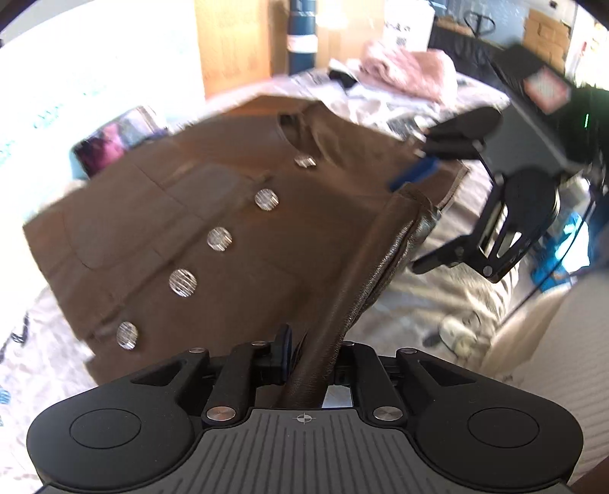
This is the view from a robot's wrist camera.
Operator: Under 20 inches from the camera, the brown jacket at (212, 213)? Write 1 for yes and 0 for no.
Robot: 1
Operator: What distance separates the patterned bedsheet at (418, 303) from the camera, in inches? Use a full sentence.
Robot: The patterned bedsheet at (418, 303) lies at roughly 8.6 inches from the camera.
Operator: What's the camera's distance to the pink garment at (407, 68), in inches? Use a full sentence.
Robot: The pink garment at (407, 68) is at a depth of 17.9 inches.
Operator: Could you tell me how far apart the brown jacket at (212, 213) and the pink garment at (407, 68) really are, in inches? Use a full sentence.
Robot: The estimated distance from the pink garment at (407, 68) to the brown jacket at (212, 213) is 19.3 inches.
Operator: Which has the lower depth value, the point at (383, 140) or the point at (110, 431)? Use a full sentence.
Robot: Of the point at (383, 140) and the point at (110, 431), the camera is closer to the point at (110, 431).
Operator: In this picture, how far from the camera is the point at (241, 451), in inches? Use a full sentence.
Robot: The point at (241, 451) appears at a camera distance of 1.9 inches.
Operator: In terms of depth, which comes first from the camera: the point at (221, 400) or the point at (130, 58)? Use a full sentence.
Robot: When the point at (221, 400) and the point at (130, 58) are compared by distance to the camera, the closer is the point at (221, 400).
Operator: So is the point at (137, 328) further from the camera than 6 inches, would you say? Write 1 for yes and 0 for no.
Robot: 1
